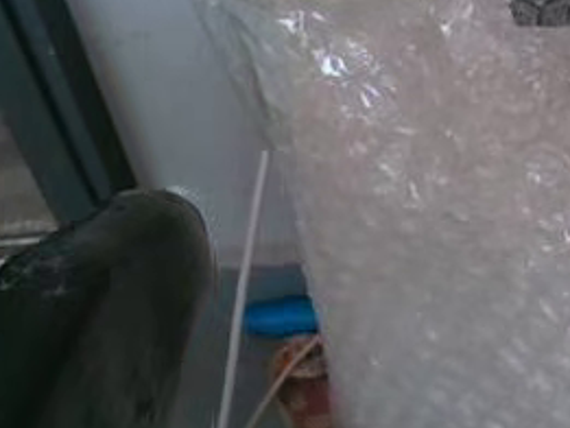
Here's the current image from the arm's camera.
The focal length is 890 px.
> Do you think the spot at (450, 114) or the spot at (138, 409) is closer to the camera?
The closer one is the spot at (138, 409).
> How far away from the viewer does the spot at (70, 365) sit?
2.8 in, roughly.
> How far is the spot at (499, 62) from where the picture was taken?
Approximately 7.1 in.
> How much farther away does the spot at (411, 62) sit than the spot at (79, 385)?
I'd say 4.7 in.
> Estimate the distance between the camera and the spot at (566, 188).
It's 7.5 in away.
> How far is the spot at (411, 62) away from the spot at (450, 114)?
They're about 0.6 in apart.
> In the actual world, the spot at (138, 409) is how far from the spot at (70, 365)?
0.7 in or so.
